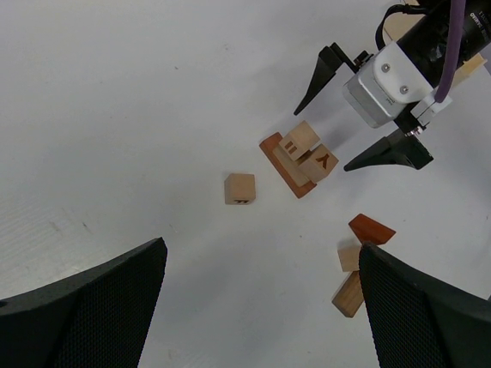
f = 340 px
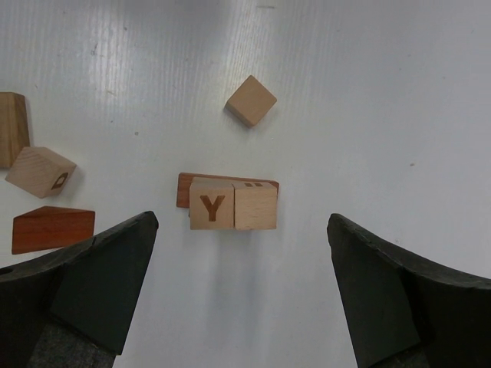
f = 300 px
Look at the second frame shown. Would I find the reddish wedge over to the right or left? left
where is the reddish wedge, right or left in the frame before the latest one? right
